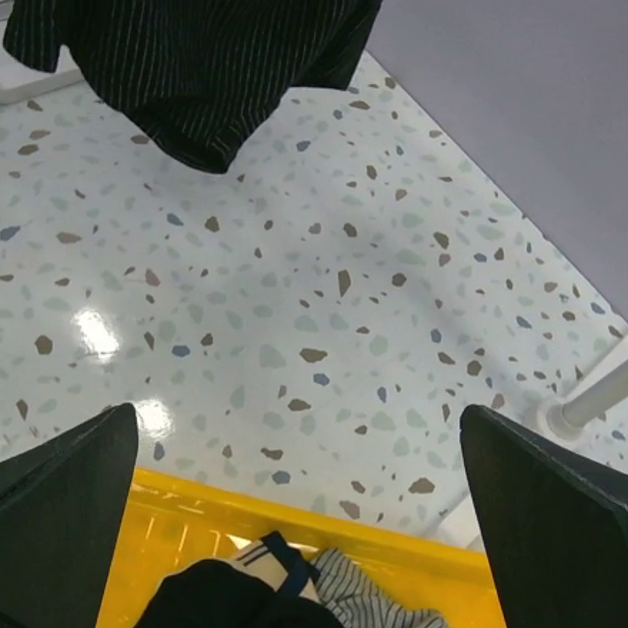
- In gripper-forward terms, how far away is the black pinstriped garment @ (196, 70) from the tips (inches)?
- 9.6 inches
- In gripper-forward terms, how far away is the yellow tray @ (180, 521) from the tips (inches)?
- 3.9 inches
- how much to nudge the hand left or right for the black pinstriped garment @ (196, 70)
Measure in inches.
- left 2.4 inches
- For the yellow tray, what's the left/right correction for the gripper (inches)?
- left 3.8 inches
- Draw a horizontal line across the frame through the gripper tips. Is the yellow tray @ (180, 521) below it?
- yes
